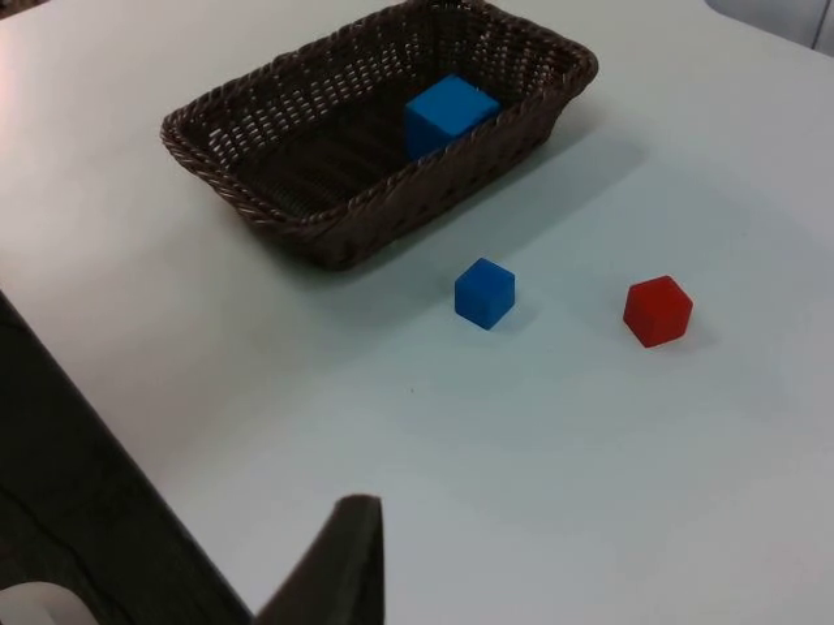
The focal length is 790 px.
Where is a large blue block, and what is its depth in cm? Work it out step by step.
Position in the image: (448, 115)
Opposite edges: (406, 138), (480, 90)
Size in the image = √((480 - 406)² + (138 - 90)²) = 88 px
Actual size ≈ 6.4 cm
Distance = focal length · actual size / size in the image = 790 · 6.4 / 88 = 57.5 cm
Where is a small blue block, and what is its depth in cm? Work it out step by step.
Position in the image: (486, 291)
Opposite edges: (469, 319), (500, 266)
Size in the image = √((500 - 469)² + (319 - 266)²) = 61 px
Actual size ≈ 4.0 cm
Distance = focal length · actual size / size in the image = 790 · 4.0 / 61 = 51.8 cm
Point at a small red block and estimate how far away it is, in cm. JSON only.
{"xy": [660, 309], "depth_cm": 48.3}
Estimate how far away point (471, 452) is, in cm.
45.5
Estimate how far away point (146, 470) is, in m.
0.46
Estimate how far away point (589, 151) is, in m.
0.64
